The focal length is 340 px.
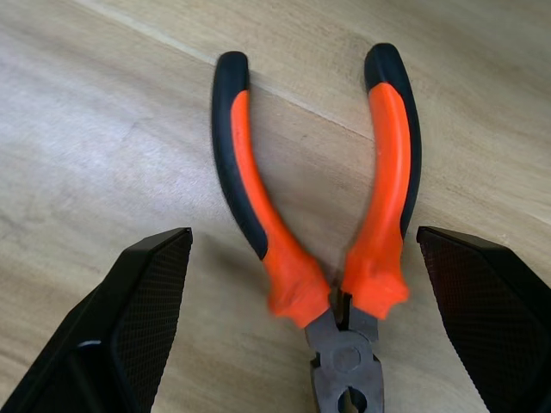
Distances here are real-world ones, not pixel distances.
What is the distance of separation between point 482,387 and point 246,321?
7.9cm

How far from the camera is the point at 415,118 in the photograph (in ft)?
0.40

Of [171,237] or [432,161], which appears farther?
[432,161]

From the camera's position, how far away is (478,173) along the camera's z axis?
13.9cm

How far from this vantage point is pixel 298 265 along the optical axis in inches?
4.37

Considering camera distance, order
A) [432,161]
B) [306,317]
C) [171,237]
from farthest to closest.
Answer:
[432,161]
[306,317]
[171,237]

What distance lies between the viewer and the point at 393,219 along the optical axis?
0.12m

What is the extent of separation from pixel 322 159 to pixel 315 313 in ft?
0.19

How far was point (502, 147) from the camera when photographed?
14.1 cm

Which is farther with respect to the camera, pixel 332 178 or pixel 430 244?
pixel 332 178

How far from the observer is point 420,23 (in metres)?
0.14

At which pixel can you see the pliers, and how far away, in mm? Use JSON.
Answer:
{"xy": [380, 218], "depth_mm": 117}

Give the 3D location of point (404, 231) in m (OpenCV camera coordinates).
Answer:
(0.046, 0.010, 0.119)

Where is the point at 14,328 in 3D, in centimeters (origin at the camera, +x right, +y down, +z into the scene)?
(-9.4, 4.5, 12.0)

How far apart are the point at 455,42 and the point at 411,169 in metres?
0.07

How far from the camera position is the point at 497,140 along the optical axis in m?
0.14

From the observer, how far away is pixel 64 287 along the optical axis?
0.12 meters
